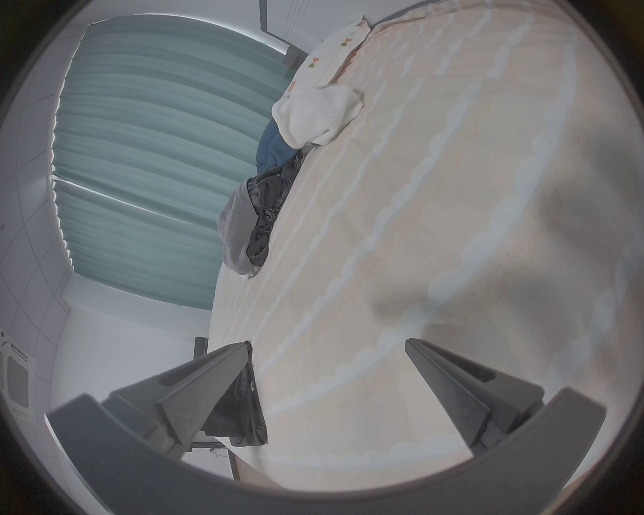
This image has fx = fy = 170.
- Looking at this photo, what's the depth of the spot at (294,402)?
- 17.5 centimetres
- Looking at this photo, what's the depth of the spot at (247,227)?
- 39.0 centimetres
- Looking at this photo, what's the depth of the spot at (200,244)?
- 170.1 centimetres
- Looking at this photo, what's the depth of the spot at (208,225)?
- 158.7 centimetres
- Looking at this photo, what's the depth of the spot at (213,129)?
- 103.8 centimetres
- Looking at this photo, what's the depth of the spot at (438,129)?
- 11.1 centimetres
